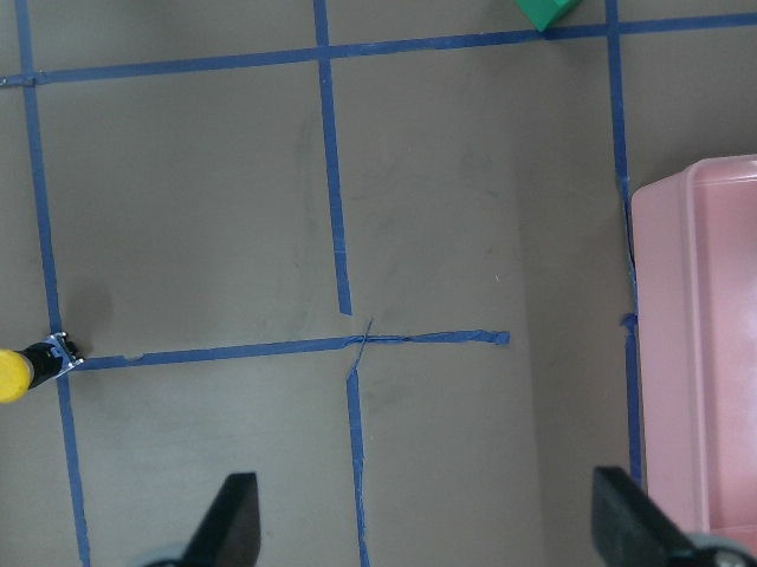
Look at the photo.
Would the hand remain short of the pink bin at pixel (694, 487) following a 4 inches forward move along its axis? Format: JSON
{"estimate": true}

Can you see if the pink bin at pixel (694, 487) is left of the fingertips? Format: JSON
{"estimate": false}

